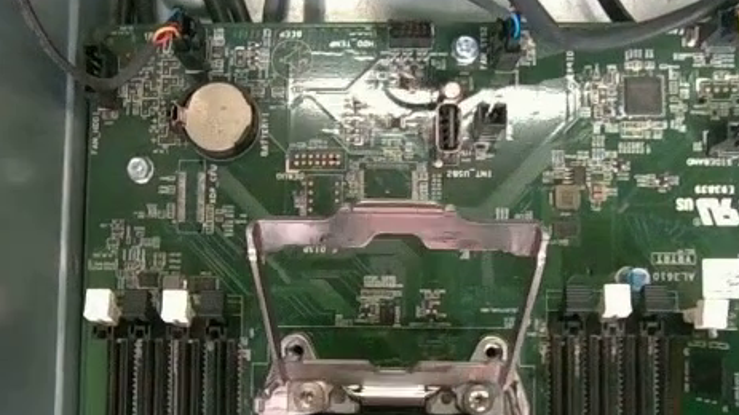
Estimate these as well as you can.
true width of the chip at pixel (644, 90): 0.5 inches
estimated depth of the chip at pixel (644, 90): 7.2 inches
